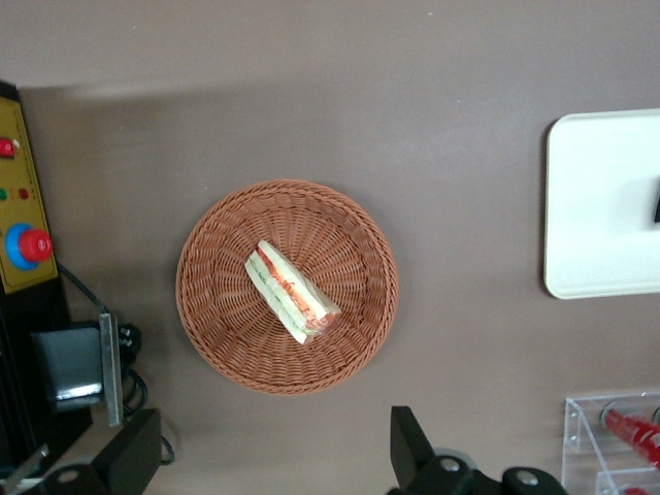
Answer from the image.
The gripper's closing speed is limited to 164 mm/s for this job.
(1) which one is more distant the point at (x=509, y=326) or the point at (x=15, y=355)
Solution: the point at (x=509, y=326)
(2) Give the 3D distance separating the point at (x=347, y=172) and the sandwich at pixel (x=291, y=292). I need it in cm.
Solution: 19.1 centimeters
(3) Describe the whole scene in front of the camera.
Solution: A wrapped sandwich sits in a round woven basket on a plain grey surface. A white tray is at the right, with a clear container holding red items below it. On the left is a yellow and black device with a red button, and dark gripper parts show along the bottom edge.
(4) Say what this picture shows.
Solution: It shows a top-down view of a packaged sandwich in a round wicker basket on a grey surface, with a white tray and some equipment around it.
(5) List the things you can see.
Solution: Wicker basket, wrapped sandwich, white tray, clear container with red items, yellow control box, black cables, gripper parts
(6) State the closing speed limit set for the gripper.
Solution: The gripper's closing speed limit is 164 mm/s.
